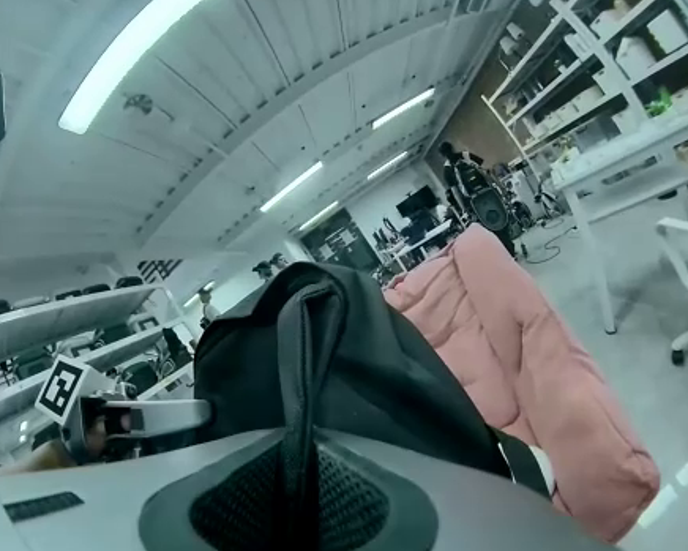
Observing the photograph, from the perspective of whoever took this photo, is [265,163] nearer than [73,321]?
No

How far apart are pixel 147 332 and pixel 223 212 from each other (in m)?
2.59

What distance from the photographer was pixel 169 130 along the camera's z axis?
68.90 inches

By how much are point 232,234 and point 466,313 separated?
14.764 ft

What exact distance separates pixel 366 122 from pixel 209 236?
3545 mm

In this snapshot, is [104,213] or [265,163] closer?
[104,213]

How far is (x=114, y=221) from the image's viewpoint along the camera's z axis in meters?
2.02

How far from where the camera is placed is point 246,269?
4.61 meters

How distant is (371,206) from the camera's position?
5.81 metres

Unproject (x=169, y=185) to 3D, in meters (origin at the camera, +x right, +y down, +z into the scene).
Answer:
(-2.018, -1.169, 2.350)

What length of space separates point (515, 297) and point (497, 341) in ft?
0.44

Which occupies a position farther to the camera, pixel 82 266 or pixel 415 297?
pixel 82 266

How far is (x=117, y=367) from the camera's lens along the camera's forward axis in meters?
1.41

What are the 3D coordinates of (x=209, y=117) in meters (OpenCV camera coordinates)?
(-1.243, -1.631, 1.959)

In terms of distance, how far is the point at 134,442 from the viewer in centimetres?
13.4

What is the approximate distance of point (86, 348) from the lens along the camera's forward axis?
1.12 meters

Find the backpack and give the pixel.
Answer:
(341,354)

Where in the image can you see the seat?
[546,370]

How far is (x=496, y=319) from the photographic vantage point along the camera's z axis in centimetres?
59.0
